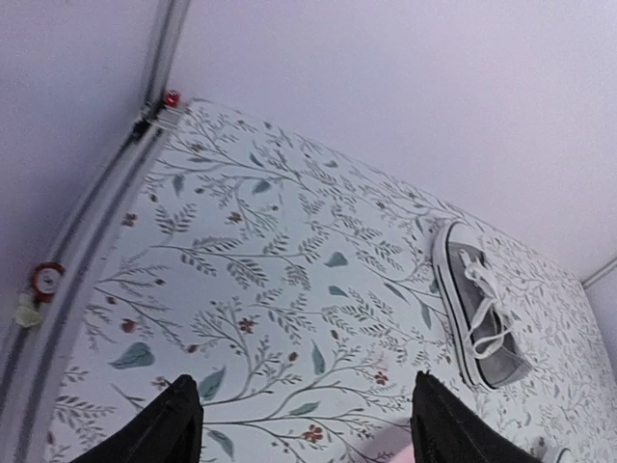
Which is more close to camera, the surface at (206, 83) or the surface at (413, 345)? Answer: The surface at (413, 345)
which one closer to camera, the surface at (121, 259) or the surface at (337, 103)? Answer: The surface at (121, 259)
the depth at the surface at (294, 387)? Answer: Approximately 24.7 cm
At what distance from the camera does the surface at (289, 25) appear? Answer: Approximately 35.6 cm
Where along the depth axis is the surface at (83, 367), counting from the camera? Answer: Approximately 18.1 cm
how far is it the surface at (294, 387) to the surface at (337, 103) Answer: Approximately 36.4 cm
